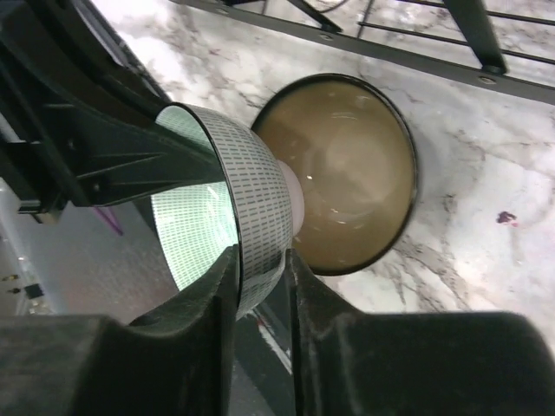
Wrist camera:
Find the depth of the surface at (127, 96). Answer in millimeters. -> 169
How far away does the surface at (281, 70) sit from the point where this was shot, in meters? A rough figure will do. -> 0.29
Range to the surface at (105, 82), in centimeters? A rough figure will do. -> 16
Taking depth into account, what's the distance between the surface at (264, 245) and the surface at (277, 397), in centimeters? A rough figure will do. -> 26
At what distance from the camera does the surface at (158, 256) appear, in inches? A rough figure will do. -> 17
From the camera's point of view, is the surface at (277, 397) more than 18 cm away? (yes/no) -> Yes
